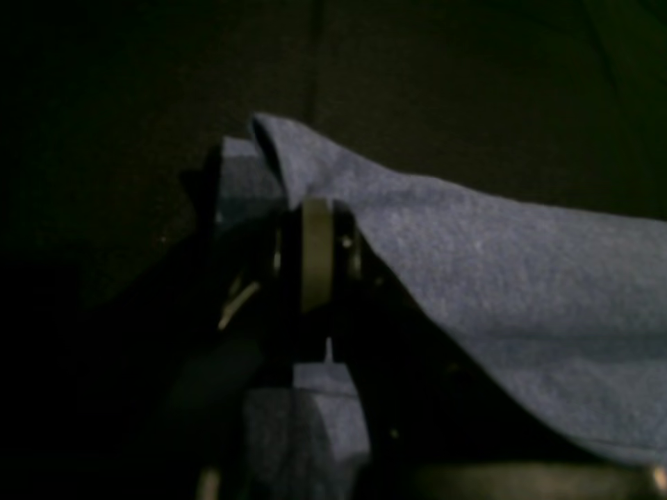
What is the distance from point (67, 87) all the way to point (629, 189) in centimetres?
30.7

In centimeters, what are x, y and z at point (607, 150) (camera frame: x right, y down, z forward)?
(17.7, -6.5, 25.7)

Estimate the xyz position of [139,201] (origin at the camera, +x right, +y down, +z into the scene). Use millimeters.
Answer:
(-64, -16, 121)

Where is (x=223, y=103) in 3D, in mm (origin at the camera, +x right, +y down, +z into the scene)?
(-45, -59, 149)

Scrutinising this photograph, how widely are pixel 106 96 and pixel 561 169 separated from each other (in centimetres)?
23.5

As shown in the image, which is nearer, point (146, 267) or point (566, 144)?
point (146, 267)

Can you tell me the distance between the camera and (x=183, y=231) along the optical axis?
122mm

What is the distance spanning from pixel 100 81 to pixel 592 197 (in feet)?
0.845

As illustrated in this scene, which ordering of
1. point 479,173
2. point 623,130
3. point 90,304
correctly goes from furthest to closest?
point 623,130 > point 479,173 > point 90,304

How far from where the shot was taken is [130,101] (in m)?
0.133

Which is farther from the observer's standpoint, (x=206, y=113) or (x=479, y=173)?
(x=479, y=173)

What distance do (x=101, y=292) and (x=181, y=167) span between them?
51 millimetres

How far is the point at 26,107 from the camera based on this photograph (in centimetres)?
11.7

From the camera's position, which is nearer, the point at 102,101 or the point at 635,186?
the point at 102,101

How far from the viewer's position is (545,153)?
227mm

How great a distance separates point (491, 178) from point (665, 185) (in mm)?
159

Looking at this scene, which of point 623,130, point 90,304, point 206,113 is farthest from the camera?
point 623,130

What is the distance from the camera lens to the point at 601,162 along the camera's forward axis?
0.816ft

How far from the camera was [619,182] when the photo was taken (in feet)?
0.817

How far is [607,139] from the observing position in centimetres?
26.2

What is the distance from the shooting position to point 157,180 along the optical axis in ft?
0.413

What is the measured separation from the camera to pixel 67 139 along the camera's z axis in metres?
0.118

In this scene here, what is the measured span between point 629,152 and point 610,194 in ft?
0.172
